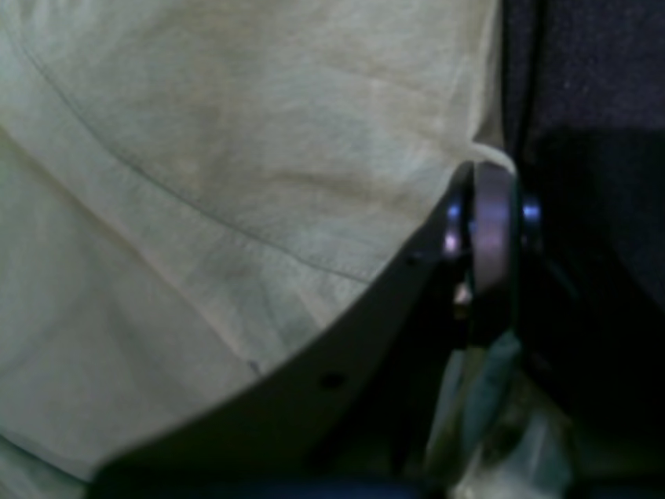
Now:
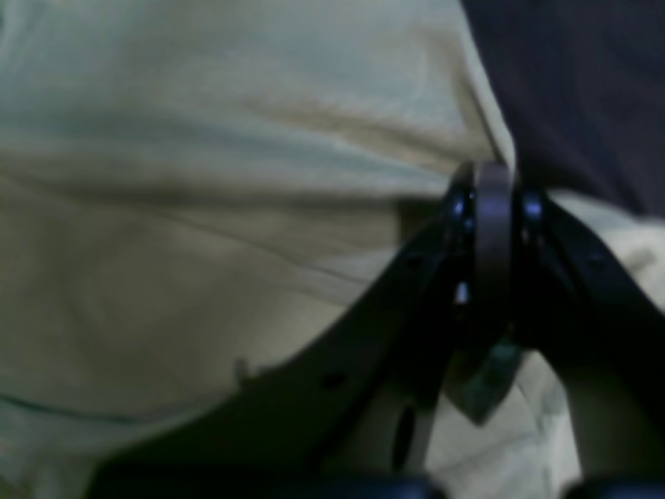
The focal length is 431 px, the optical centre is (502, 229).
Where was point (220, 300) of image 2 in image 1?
hidden
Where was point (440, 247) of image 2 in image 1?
on the gripper
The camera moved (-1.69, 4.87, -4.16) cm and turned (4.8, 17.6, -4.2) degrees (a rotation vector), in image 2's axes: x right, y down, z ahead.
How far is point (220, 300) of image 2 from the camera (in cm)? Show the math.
In image 1: hidden, so can't triangulate
Depth ≈ 14.8 cm
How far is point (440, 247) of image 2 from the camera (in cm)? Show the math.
In image 1: it moves with the camera, so can't triangulate
Depth ≈ 8.5 cm
